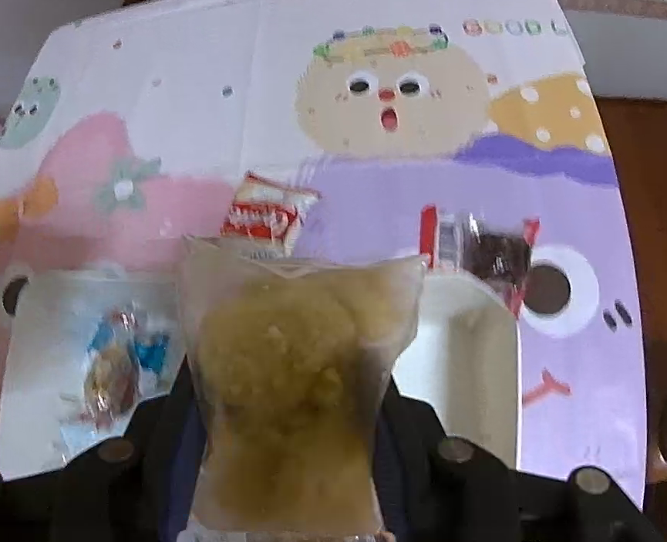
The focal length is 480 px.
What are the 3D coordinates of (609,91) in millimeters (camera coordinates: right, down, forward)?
(778, -471, 1074)

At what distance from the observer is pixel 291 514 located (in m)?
0.111

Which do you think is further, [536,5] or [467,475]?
[536,5]

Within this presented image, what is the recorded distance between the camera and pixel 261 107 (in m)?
0.407

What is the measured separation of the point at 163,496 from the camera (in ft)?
0.233

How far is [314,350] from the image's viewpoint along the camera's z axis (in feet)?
0.355

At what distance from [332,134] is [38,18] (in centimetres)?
126.2

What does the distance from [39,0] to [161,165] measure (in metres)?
1.184

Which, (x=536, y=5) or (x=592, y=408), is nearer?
(x=592, y=408)

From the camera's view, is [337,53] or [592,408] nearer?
[592,408]

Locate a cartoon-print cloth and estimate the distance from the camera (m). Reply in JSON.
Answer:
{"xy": [390, 92], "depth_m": 0.390}

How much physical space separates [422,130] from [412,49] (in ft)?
0.317

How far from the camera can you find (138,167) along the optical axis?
0.408m

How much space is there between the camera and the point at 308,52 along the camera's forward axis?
0.423m

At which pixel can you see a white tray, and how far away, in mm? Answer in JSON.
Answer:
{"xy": [483, 323], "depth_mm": 277}

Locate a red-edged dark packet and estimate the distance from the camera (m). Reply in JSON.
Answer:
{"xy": [483, 246], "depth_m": 0.327}

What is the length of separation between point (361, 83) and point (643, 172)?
101.3 cm

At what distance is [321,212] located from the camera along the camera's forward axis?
361mm

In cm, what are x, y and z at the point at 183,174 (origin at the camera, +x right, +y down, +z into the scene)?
(-13.1, -8.4, 39.5)

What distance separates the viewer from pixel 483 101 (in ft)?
1.225

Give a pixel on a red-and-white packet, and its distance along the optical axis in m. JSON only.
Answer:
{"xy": [271, 211], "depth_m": 0.350}
